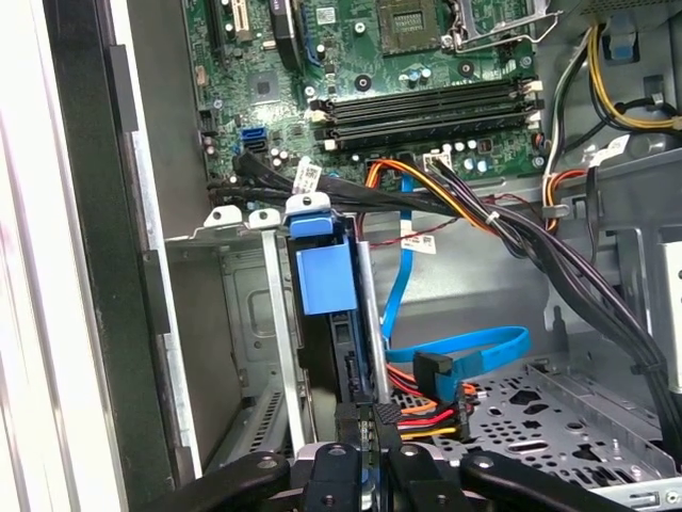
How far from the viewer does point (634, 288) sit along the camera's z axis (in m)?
0.233

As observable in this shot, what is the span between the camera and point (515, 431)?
9.40 inches

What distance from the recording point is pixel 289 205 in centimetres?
16.7

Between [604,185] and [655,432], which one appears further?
[604,185]

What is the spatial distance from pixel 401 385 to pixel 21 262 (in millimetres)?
314

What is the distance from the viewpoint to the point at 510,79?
29.9 centimetres

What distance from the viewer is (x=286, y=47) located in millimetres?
249

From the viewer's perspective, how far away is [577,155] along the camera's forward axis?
12.26 inches

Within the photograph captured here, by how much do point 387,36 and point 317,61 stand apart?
0.178 ft

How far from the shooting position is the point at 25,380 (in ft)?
1.093

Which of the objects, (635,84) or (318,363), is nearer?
(318,363)

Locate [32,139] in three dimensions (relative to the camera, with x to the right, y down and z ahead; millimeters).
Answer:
(-237, -94, 324)

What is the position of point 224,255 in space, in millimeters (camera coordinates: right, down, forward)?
(-86, -4, 320)

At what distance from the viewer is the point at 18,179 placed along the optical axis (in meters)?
0.326

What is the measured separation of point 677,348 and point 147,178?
21.6 cm

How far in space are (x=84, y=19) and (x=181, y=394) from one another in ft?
0.461

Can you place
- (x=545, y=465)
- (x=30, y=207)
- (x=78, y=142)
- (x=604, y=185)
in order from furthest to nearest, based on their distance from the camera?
1. (x=30, y=207)
2. (x=604, y=185)
3. (x=545, y=465)
4. (x=78, y=142)

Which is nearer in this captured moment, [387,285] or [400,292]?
[400,292]

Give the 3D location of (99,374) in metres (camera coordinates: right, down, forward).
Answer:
(-0.189, 0.090, 0.332)

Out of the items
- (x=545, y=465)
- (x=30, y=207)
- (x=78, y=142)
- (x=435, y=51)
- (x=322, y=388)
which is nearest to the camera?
(x=78, y=142)

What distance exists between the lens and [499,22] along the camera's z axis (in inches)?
11.76

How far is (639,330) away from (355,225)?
0.478 feet

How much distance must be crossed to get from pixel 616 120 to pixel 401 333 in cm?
20.7
